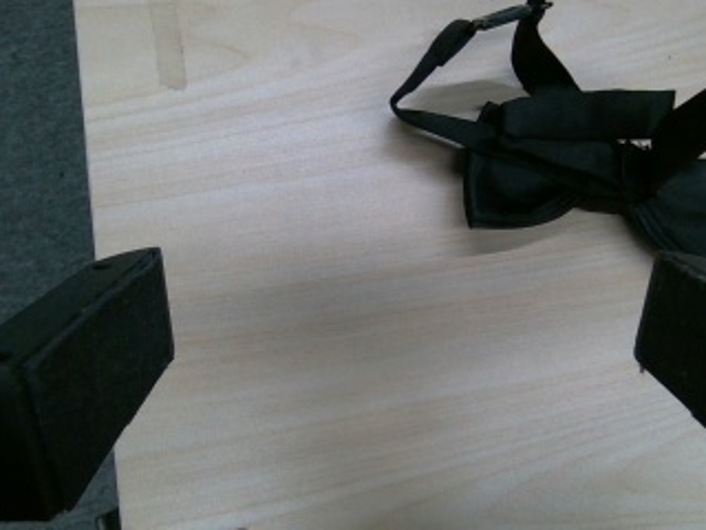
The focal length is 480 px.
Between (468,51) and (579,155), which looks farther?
(468,51)

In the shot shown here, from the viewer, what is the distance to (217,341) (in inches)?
6.29

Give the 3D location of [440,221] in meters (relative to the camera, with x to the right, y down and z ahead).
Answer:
(0.031, -0.015, 0.167)

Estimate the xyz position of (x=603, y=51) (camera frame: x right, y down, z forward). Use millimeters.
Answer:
(95, -81, 177)

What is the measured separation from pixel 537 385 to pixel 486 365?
0.018 meters

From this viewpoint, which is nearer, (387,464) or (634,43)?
(387,464)

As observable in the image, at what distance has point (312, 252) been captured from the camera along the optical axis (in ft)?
0.540

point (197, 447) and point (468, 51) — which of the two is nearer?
point (197, 447)

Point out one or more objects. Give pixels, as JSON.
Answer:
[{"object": "bow tie", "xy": [585, 164]}]

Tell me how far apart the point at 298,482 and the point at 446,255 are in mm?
89

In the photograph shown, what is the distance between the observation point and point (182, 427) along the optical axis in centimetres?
15.5

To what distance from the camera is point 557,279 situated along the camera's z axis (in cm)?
16.4

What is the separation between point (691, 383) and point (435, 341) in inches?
3.40

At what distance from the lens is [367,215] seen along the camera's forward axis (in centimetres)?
16.7

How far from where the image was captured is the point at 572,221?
0.547 ft

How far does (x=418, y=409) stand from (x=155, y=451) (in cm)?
8.5

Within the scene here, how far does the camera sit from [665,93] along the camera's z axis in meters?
0.138

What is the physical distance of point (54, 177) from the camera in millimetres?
875
